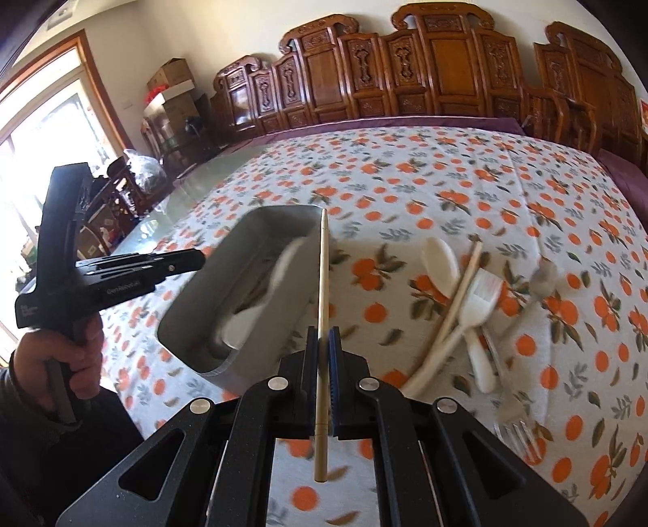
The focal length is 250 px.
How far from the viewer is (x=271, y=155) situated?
0.662m

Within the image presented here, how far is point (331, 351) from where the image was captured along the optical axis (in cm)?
10.2

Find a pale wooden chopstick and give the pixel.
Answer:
(322, 264)

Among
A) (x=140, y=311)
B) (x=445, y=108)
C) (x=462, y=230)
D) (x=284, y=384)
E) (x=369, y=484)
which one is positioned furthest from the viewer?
(x=445, y=108)

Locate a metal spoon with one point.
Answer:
(543,275)

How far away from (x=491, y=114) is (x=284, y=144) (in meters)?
0.976

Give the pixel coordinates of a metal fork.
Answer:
[515,434]

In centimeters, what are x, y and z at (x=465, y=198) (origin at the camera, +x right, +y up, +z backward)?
(19.9, 10.5, -29.6)

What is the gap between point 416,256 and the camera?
0.254m

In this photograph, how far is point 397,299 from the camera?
22.5cm

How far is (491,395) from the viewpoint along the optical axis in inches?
5.46

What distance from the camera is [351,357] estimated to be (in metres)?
0.099

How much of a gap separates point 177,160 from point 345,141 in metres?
1.538

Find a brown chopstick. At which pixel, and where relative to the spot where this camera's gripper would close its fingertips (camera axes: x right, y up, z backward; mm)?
[461,292], offset (122, 20, -68)

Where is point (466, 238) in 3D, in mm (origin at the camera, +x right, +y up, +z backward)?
(164, 39, -248)

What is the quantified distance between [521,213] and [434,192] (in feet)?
0.438

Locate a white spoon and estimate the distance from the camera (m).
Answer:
[440, 264], 0.224 m

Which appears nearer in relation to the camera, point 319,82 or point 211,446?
point 211,446

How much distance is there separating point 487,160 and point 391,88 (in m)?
0.963

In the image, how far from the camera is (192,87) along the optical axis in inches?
56.22

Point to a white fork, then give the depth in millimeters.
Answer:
[482, 300], 174 millimeters

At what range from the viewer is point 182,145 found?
1518 millimetres

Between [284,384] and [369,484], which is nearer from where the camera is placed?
[284,384]
